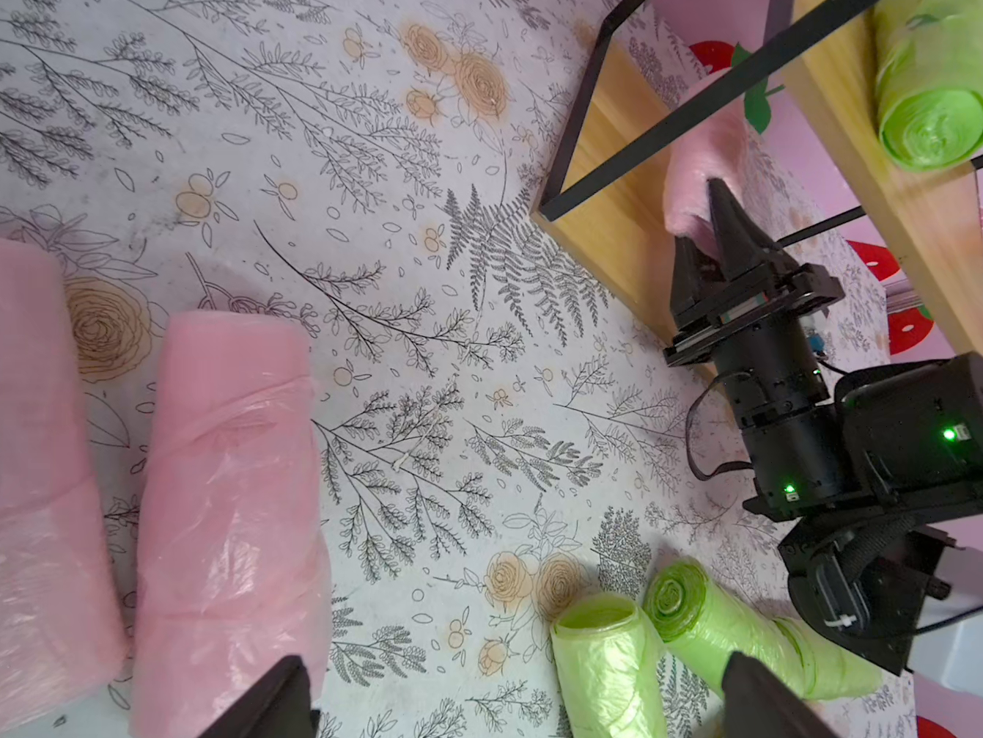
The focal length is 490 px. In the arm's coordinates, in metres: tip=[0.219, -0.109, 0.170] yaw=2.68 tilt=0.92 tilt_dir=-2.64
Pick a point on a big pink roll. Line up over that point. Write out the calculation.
Big pink roll: pixel (233, 552)
Spot straight below the gripper: (331, 598)
Gap right in the picture ≈ -0.039 m
Gap up in the picture ≈ 0.018 m
Picture right, in the arm's axes = (cos(yaw), sin(yaw)) = (cos(2.68), sin(2.68)) = (-0.895, 0.445)
Picture up, in the arm's axes = (-sin(yaw), cos(yaw)) = (-0.445, -0.895)
Move = gap right * picture right + gap up * picture up = -0.039 * (-0.895, 0.445) + 0.018 * (-0.445, -0.895) = (0.027, -0.033) m
Goal = tip + move = (0.219, -0.109) + (0.027, -0.033) = (0.246, -0.142) m
Distance to move = sqrt(0.027^2 + (-0.033)^2) = 0.043 m
Lined up before the move (within 0.02 m)? 0.043 >= 0.02, so no
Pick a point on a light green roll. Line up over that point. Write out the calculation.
Light green roll: pixel (605, 638)
Spot straight below the gripper: (331, 598)
Gap right in the picture ≈ 0.141 m
Gap up in the picture ≈ -0.029 m
Picture right, in the arm's axes = (cos(yaw), sin(yaw)) = (cos(2.68), sin(2.68)) = (-0.895, 0.445)
Picture up, in the arm's axes = (-sin(yaw), cos(yaw)) = (-0.445, -0.895)
Move = gap right * picture right + gap up * picture up = 0.141 * (-0.895, 0.445) + (-0.029) * (-0.445, -0.895) = (-0.113, 0.089) m
Goal = tip + move = (0.219, -0.109) + (-0.113, 0.089) = (0.106, -0.020) m
Distance to move = sqrt((-0.113)^2 + 0.089^2) = 0.144 m
Lined up before the move (within 0.02 m)? 0.144 >= 0.02, so no
